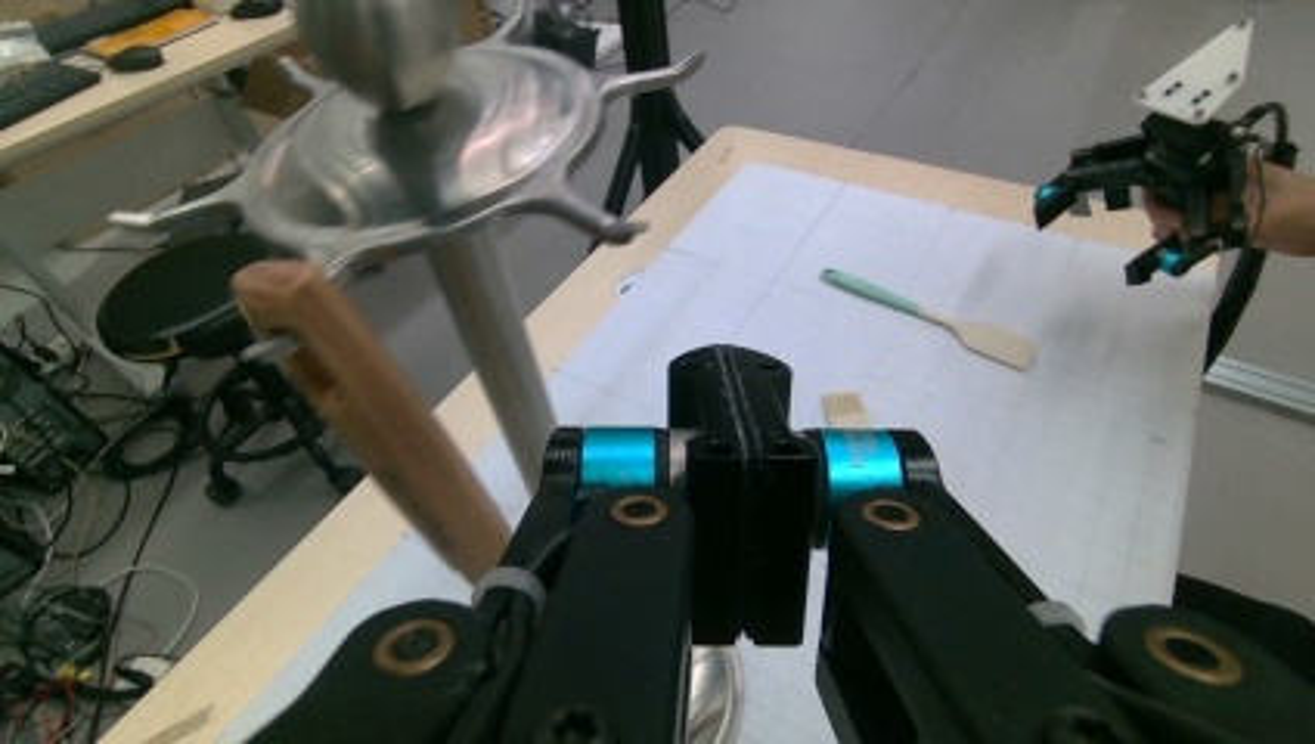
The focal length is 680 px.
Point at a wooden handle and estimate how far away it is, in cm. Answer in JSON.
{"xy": [345, 370], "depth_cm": 12.8}
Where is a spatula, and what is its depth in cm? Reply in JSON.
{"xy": [987, 339], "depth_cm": 60.7}
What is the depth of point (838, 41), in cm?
241.5
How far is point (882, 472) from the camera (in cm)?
8.6
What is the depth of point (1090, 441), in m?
0.528
